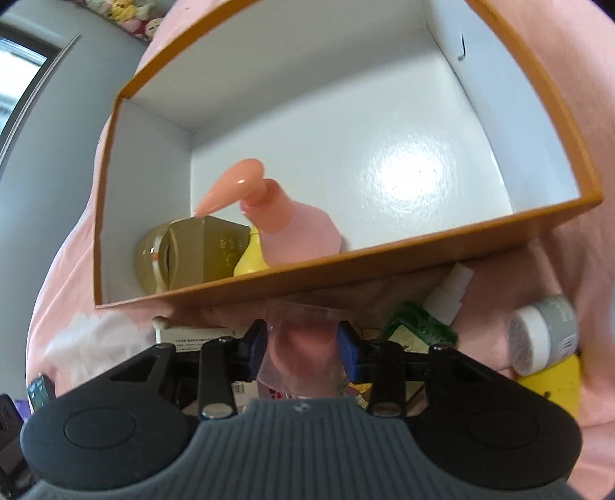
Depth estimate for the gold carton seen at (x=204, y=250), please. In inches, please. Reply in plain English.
I'd say 7.9 in.
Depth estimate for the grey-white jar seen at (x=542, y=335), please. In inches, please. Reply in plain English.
I'd say 4.1 in.
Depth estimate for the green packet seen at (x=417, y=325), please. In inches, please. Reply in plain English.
I'd say 6.4 in.
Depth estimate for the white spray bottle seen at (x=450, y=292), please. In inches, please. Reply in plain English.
I'd say 6.2 in.
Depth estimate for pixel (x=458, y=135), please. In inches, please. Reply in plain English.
I'd say 7.0 in.
